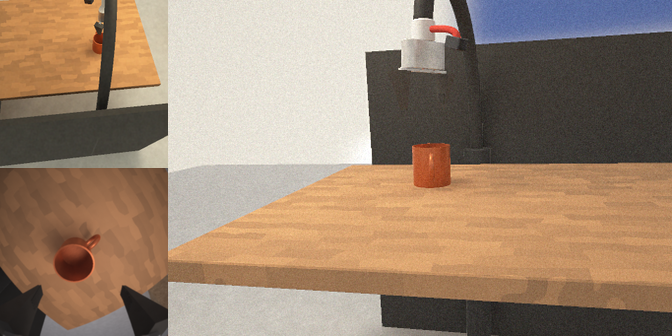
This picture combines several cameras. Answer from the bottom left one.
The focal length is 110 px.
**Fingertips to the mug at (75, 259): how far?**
I estimate 164 mm.

